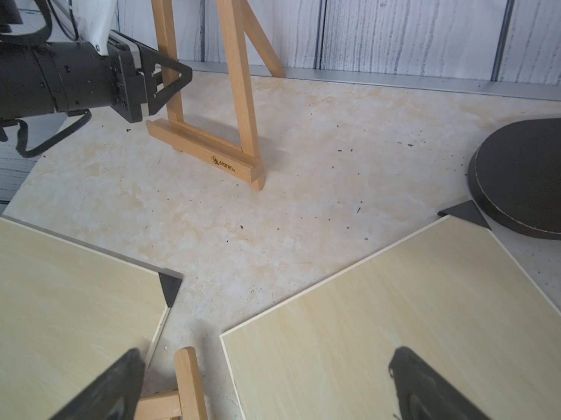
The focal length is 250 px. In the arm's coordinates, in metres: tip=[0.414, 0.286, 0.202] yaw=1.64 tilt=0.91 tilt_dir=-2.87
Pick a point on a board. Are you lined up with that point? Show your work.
Board: pixel (442, 294)
Where the gripper would land if lowered straight down: (316, 337)
Gap right in the picture ~ 0.124 m
Gap up in the picture ~ 0.037 m
Picture right, in the arm's axes = (cos(yaw), sin(yaw)) = (cos(1.64), sin(1.64)) = (-0.069, 0.998)
Picture up, in the arm's axes = (-sin(yaw), cos(yaw)) = (-0.998, -0.069)
Move = gap right * picture right + gap up * picture up = 0.124 * (-0.069, 0.998) + 0.037 * (-0.998, -0.069) = (-0.045, 0.121) m
New position = tip + move = (0.414, 0.286) + (-0.045, 0.121) = (0.369, 0.407) m
Distance to move = sqrt((-0.045)**2 + 0.121**2) = 0.129 m
Lined up (within 0.02 m)? 0.129 >= 0.02, so no
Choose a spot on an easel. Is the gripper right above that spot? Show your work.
Easel: pixel (237, 160)
Where the gripper would land if lowered straight down: (316, 337)
Gap right in the picture ~ -0.072 m
Gap up in the picture ~ 0.172 m
Picture right, in the arm's axes = (cos(yaw), sin(yaw)) = (cos(1.64), sin(1.64)) = (-0.069, 0.998)
Picture up, in the arm's axes = (-sin(yaw), cos(yaw)) = (-0.998, -0.069)
Move = gap right * picture right + gap up * picture up = -0.072 * (-0.069, 0.998) + 0.172 * (-0.998, -0.069) = (-0.167, -0.084) m
New position = tip + move = (0.414, 0.286) + (-0.167, -0.084) = (0.247, 0.202) m
Distance to move = sqrt((-0.167)**2 + (-0.084)**2) = 0.187 m
Lined up (within 0.02 m)? 0.187 >= 0.02, so no
